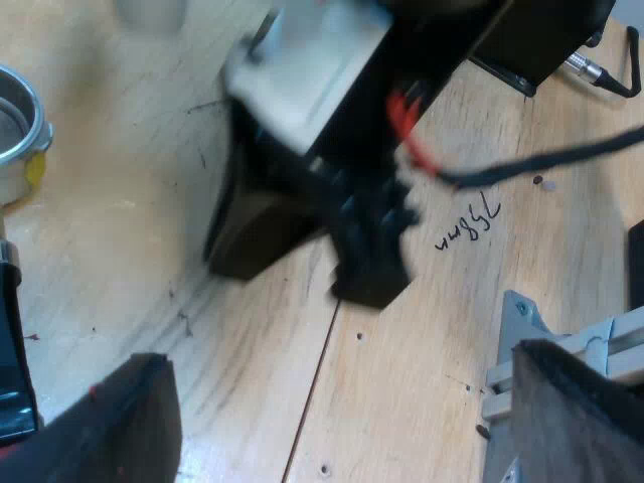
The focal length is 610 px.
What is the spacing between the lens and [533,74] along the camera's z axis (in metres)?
0.465

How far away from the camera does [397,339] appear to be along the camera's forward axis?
0.329 metres

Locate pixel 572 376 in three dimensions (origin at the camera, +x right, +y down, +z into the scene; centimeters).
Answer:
(3.9, 1.9, 9.8)

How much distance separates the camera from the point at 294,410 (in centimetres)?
28.8

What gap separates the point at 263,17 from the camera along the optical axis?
390 mm

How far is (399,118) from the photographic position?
20.7 cm

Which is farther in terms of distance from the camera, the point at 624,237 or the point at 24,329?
the point at 624,237

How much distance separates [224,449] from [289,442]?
0.030 metres

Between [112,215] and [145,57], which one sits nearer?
[112,215]

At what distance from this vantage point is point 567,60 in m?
0.487

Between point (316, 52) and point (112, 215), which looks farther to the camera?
point (112, 215)

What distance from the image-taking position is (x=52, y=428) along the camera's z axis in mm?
88

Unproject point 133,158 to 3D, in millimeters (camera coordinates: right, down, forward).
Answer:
(-99, -50, 309)

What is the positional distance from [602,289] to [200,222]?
27.4 cm

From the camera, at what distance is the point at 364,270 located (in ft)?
0.598

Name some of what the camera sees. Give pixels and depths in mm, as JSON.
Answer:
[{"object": "wooden table", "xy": [252, 392], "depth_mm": 283}, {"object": "black box", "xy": [543, 35], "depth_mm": 431}]

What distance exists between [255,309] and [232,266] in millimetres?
54

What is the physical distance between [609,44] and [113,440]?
1.959 feet
